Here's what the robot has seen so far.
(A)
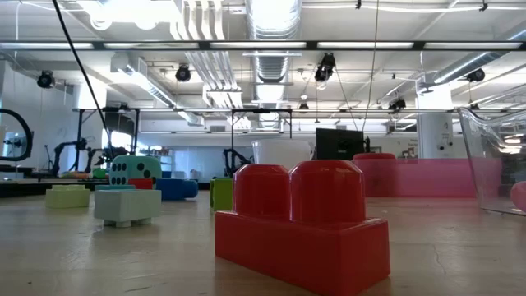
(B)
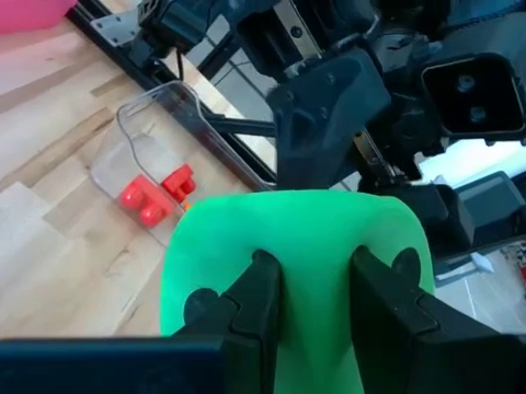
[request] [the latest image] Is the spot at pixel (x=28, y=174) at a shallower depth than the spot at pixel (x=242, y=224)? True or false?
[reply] False
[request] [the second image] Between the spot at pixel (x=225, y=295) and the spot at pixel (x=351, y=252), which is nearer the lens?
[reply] The spot at pixel (x=225, y=295)
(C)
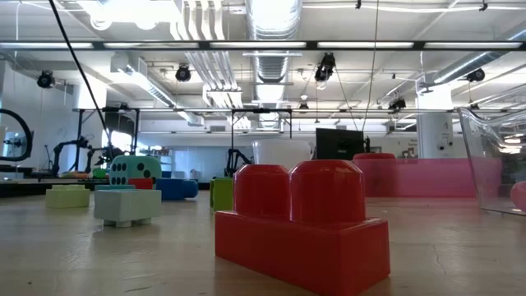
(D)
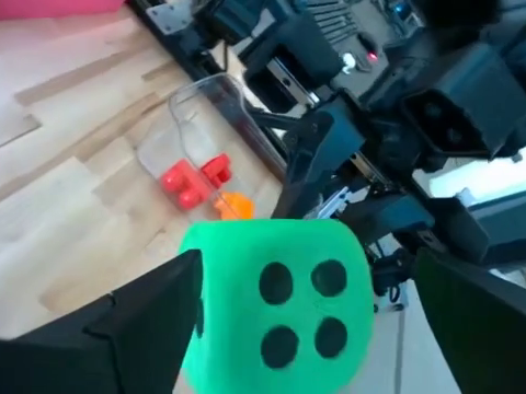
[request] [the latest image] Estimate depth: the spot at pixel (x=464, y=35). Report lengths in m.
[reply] 0.216m
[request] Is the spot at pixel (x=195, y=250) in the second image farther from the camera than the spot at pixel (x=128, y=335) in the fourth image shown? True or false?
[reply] True
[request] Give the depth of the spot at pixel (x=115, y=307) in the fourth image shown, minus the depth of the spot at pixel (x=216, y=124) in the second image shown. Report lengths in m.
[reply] -0.549m
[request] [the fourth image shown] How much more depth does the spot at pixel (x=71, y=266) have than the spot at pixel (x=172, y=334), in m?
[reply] 0.285m
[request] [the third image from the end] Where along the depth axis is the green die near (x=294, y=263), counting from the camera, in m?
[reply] 0.094m
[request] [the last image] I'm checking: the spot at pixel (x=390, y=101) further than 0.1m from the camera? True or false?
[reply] True
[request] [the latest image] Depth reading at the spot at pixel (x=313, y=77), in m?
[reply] 0.208m
